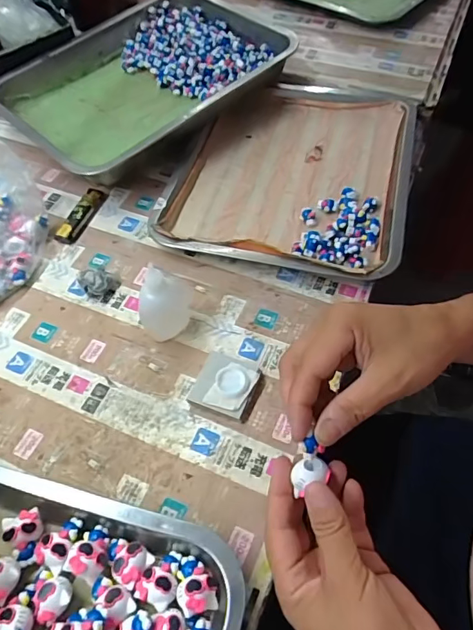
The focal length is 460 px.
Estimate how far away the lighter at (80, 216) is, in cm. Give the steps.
Opposite edges: (100, 190), (61, 242)
Actual size ≈ 7.4 cm
Size in the image = √((100 - 61)² + (242 - 190)²) = 65 px
Depth = focal length · actual size / size in the image = 460 · 7.4 / 65 = 52.4 cm
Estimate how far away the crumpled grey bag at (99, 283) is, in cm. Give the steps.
Opposite edges: (78, 282), (121, 282)
Actual size ≈ 4.3 cm
Size in the image = 121 - 78 = 43 px
Depth = focal length · actual size / size in the image = 460 · 4.3 / 43 = 46.0 cm
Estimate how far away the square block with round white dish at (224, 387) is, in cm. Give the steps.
Opposite edges: (196, 377), (256, 399)
Actual size ≈ 5.5 cm
Size in the image = √((256 - 196)² + (399 - 377)²) = 64 px
Depth = focal length · actual size / size in the image = 460 · 5.5 / 64 = 39.5 cm
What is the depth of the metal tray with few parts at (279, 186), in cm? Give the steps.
Opposite edges: (148, 221), (405, 221)
Actual size ≈ 30.4 cm
Size in the image = 405 - 148 = 257 px
Depth = focal length · actual size / size in the image = 460 · 30.4 / 257 = 54.4 cm
